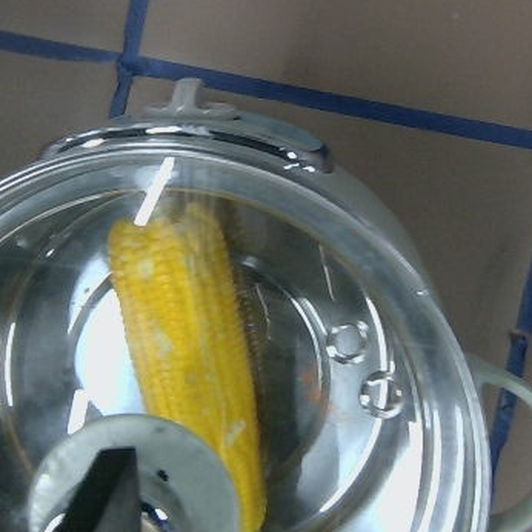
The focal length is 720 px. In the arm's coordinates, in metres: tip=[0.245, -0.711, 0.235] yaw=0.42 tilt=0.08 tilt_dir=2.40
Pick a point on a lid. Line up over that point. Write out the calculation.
Lid: pixel (166, 295)
Where the gripper would land: (336, 302)
Offset right in the image ≈ -0.072 m
Offset up in the image ≈ 0.013 m
Image right, in the arm's axes = (cos(yaw), sin(yaw)) = (cos(0.42), sin(0.42)) = (0.913, 0.408)
Image up, in the arm's axes = (-sin(yaw), cos(yaw)) = (-0.408, 0.913)
Move = offset right * image right + offset up * image up = -0.072 * (0.913, 0.408) + 0.013 * (-0.408, 0.913) = (-0.071, -0.018) m
Target = tip + move = (0.245, -0.711) + (-0.071, -0.018) = (0.174, -0.729) m
Distance to move = sqrt((-0.071)^2 + (-0.018)^2) = 0.073 m
Lined up before the move (within 0.02 m)? 0.073 >= 0.02, so no
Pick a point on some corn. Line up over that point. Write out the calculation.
Corn: pixel (169, 265)
Where the gripper would land: (336, 302)
Offset right in the image ≈ -0.071 m
Offset up in the image ≈ 0.026 m
Image right, in the arm's axes = (cos(yaw), sin(yaw)) = (cos(0.42), sin(0.42)) = (0.913, 0.408)
Image up, in the arm's axes = (-sin(yaw), cos(yaw)) = (-0.408, 0.913)
Move = offset right * image right + offset up * image up = -0.071 * (0.913, 0.408) + 0.026 * (-0.408, 0.913) = (-0.075, -0.005) m
Target = tip + move = (0.245, -0.711) + (-0.075, -0.005) = (0.170, -0.716) m
Distance to move = sqrt((-0.075)^2 + (-0.005)^2) = 0.075 m
Lined up before the move (within 0.02 m)? 0.075 >= 0.02, so no
